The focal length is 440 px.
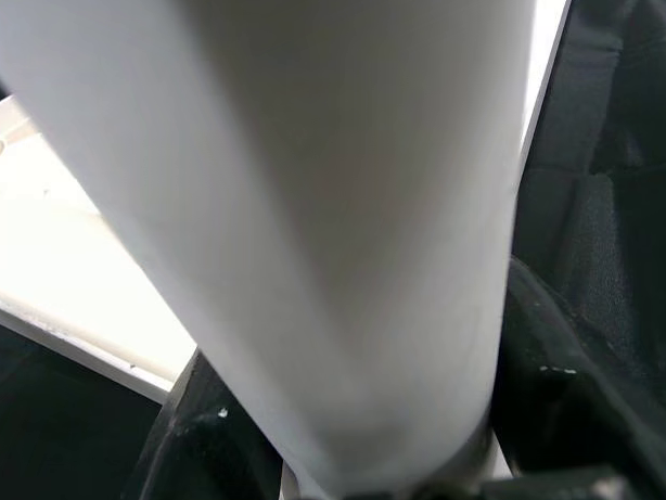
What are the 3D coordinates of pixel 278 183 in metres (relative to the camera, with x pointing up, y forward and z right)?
(0.008, 0.051, -0.006)

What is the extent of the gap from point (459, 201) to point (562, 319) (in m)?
0.02

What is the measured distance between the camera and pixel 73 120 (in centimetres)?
4.9

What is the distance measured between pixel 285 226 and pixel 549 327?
39 mm

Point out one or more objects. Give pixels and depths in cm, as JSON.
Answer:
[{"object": "leg", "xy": [340, 208], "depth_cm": 5.3}]

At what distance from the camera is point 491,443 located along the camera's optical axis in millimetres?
68

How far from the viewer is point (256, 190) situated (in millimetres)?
51

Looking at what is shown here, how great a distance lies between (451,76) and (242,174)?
0.086 ft

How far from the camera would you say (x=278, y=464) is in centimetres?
6.5

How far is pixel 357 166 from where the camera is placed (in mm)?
51

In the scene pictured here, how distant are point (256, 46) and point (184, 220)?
23mm

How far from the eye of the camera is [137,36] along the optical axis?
4.2 cm

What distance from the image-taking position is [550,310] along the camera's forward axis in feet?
0.21

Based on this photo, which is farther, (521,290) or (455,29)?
(521,290)

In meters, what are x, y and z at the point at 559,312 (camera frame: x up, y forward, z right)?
(-0.009, 0.063, 0.032)

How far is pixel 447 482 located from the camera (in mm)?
63

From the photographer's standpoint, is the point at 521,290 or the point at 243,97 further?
the point at 521,290
